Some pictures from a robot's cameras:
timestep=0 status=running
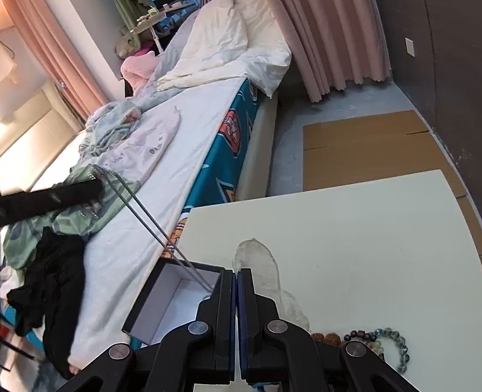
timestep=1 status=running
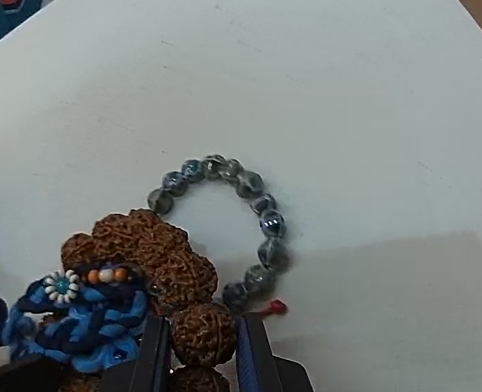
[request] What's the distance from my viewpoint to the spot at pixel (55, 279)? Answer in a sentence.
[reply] The camera is 15 centimeters from the spot at pixel (55, 279).
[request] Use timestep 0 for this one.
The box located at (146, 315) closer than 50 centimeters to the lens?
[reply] yes
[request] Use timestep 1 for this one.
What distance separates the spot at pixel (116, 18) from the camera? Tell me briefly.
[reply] Approximately 25 centimeters.
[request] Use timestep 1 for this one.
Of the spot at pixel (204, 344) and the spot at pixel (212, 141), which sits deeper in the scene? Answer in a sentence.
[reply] The spot at pixel (212, 141) sits farther back.
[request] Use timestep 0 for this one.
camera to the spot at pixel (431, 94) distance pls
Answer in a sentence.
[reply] I'd say 86 centimeters.
